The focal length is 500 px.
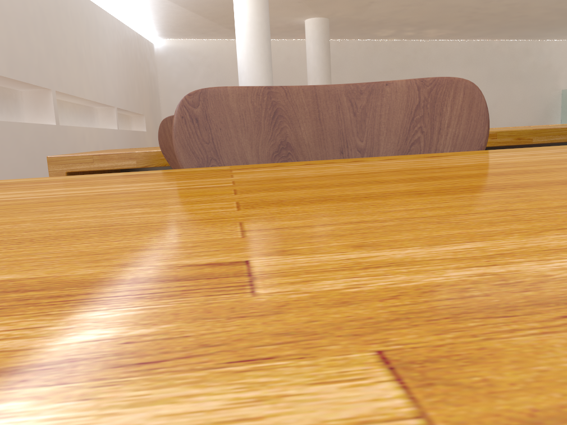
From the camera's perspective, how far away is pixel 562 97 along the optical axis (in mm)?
11113

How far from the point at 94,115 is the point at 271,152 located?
565 centimetres

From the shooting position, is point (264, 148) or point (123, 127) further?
point (123, 127)

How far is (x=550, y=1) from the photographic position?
8.02 metres

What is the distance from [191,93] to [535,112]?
12.2 meters

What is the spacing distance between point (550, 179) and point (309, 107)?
42 cm

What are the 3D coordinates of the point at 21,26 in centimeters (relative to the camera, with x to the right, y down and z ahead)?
(-169, -121, 321)

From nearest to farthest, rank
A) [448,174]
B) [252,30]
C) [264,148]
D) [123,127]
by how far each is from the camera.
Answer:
[448,174] → [264,148] → [252,30] → [123,127]

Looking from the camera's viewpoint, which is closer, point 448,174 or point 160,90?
point 448,174

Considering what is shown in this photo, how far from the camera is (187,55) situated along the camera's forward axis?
10.1 m

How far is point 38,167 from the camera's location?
3.33 m

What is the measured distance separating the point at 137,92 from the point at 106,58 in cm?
192

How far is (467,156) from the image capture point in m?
0.40

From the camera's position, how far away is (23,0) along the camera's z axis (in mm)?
3279

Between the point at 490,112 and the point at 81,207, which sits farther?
the point at 490,112

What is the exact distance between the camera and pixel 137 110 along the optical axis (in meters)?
7.40

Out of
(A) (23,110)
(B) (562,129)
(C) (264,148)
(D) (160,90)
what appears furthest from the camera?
(D) (160,90)

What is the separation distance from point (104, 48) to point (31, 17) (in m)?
2.17

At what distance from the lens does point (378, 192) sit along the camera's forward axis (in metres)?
0.21

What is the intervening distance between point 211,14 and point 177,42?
7.14 ft

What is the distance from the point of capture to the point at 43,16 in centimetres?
364

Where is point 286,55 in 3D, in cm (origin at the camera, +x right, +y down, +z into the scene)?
(6, -326, 1031)

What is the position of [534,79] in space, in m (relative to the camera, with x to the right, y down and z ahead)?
(5.55, -2.94, 11.00)
